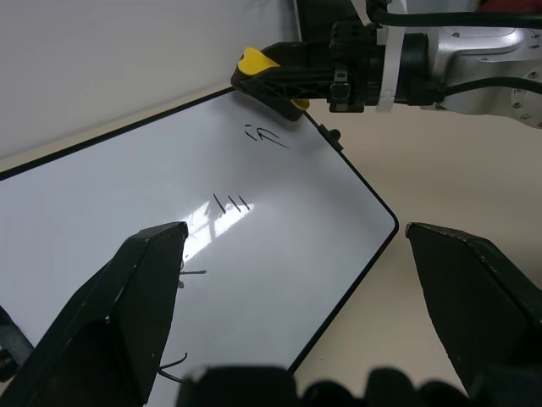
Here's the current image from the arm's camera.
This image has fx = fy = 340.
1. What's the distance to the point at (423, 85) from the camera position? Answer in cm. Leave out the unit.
23.5
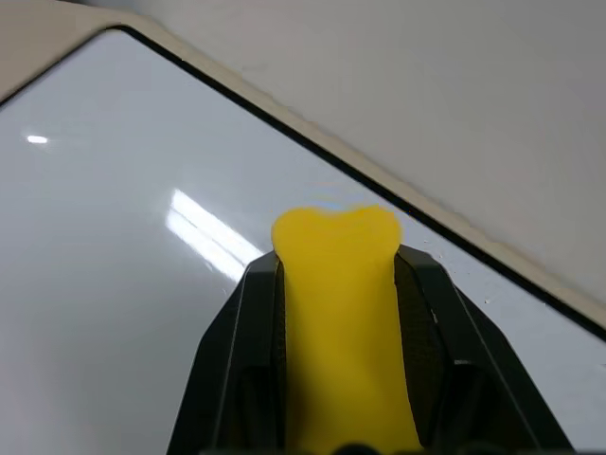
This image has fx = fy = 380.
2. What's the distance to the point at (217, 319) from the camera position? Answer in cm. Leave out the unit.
7.1
